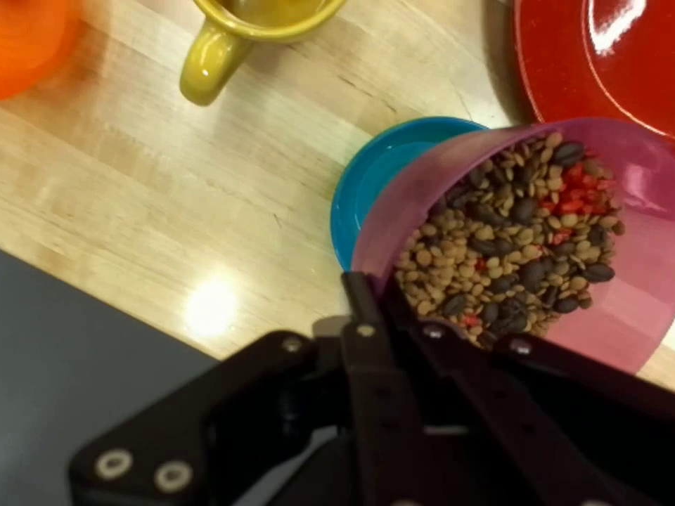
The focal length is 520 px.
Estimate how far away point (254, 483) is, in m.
0.108
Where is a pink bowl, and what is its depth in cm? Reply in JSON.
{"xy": [613, 332], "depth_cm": 20.2}
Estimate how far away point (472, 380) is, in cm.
10.0
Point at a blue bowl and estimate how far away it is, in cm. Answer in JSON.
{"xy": [407, 139], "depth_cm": 32.7}
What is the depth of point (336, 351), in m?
0.126
